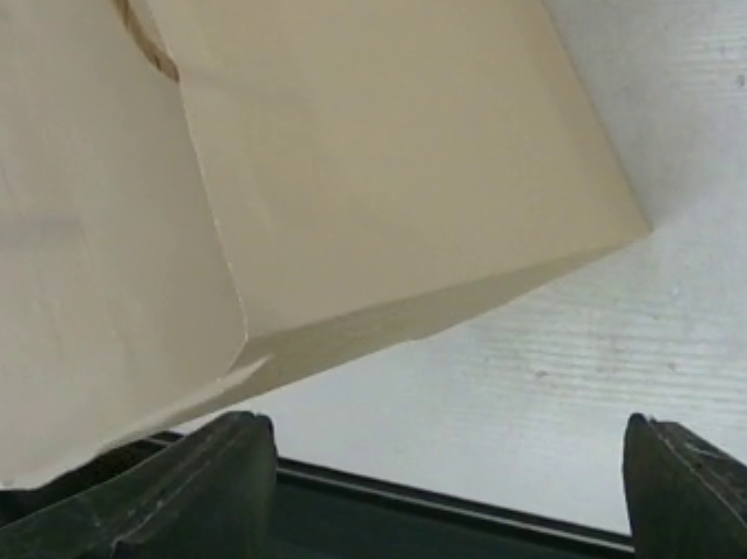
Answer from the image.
Query: Distance from the end of the fingers to the bag at pixel (x=323, y=146), please. I need it in mm.
Result: 91
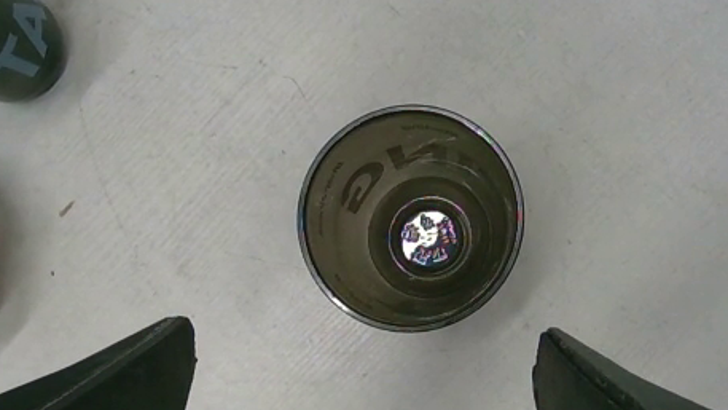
Query: Distance from the end of the fingers to the cup at pixel (x=411, y=198), please. I need it in mm.
Result: 187
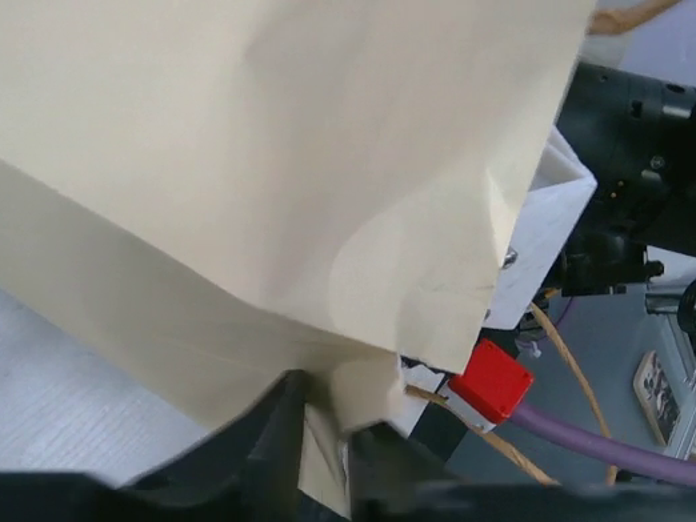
Query: Distance from the end of the fingers to the red plug at pixel (x=494, y=385), please. I need it in mm.
Result: 47
